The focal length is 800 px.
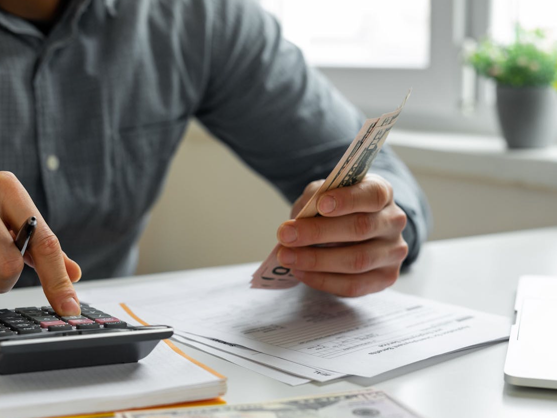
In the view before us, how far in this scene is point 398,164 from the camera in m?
1.17

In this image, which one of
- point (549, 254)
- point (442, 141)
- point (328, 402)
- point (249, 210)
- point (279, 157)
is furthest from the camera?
point (249, 210)

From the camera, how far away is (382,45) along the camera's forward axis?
209 cm

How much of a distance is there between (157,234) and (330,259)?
1.90 metres

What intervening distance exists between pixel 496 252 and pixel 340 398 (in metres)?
0.64

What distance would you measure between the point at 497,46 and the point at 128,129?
826 millimetres

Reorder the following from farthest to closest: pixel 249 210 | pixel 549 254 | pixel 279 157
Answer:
pixel 249 210 → pixel 279 157 → pixel 549 254

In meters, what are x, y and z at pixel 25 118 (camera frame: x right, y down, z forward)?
(-0.36, -0.13, 1.11)

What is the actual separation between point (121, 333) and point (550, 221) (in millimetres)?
1150

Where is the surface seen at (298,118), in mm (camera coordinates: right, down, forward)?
(33, -146, 1294)

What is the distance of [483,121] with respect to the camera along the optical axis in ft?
6.09

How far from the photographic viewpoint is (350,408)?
51 centimetres

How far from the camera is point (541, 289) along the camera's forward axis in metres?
0.87

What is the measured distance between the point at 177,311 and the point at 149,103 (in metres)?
0.54

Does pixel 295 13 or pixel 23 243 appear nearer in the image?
pixel 23 243

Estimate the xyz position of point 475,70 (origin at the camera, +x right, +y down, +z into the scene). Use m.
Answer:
(0.41, -0.29, 1.69)

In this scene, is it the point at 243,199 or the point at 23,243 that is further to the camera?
the point at 243,199

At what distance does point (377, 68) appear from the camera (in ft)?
6.73

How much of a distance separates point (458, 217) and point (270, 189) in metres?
0.63

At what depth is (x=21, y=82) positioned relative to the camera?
3.62 ft

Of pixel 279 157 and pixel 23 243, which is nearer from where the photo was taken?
pixel 23 243

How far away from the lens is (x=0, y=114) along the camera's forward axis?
1.09m

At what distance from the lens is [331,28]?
2240 mm
